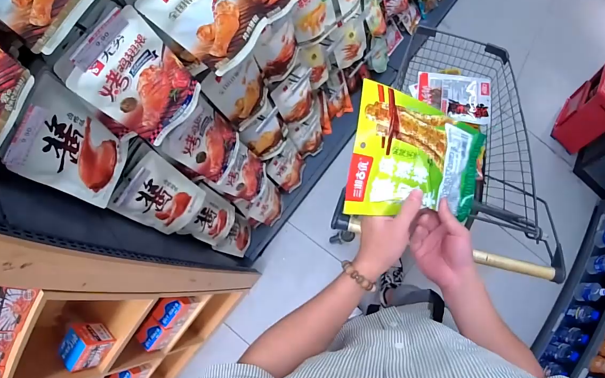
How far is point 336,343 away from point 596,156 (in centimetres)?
168.7

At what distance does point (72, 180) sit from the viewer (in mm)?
509

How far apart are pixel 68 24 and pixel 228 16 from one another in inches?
12.03

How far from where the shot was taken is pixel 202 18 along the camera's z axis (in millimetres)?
519

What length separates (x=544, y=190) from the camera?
4.419 ft

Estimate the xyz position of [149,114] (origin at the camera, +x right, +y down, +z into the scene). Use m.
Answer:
(-0.288, -0.140, 0.561)

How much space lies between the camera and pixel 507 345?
14.88 inches

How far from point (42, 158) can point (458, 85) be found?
133.7 cm

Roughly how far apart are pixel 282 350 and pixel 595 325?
4.714ft

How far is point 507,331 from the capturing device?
388mm

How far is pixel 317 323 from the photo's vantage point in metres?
0.41

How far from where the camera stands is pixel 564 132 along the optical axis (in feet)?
4.76

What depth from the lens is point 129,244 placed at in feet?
2.12

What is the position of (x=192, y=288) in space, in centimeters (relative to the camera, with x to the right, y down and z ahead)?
(-31.7, 28.8, 88.2)

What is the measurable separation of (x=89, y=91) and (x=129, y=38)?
11.1 cm

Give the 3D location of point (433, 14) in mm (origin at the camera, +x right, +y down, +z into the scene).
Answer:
(822, -1101, 1733)

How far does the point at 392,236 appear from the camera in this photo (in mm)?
415
